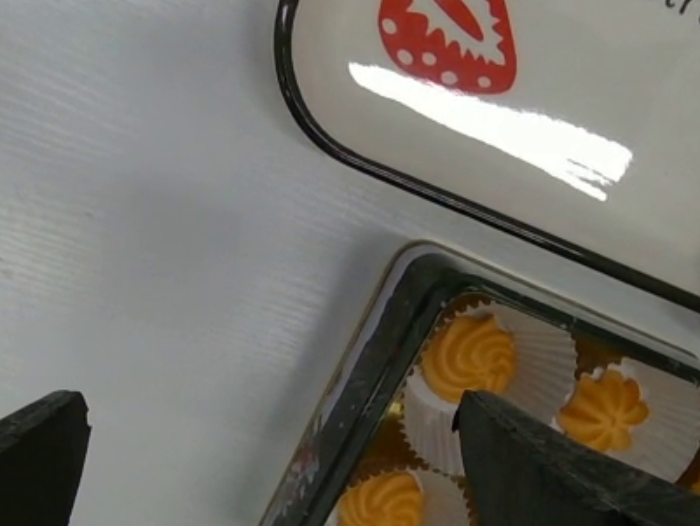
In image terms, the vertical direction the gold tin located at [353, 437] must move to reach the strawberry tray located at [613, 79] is up.
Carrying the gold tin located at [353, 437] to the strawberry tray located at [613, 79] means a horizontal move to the right in the frame.
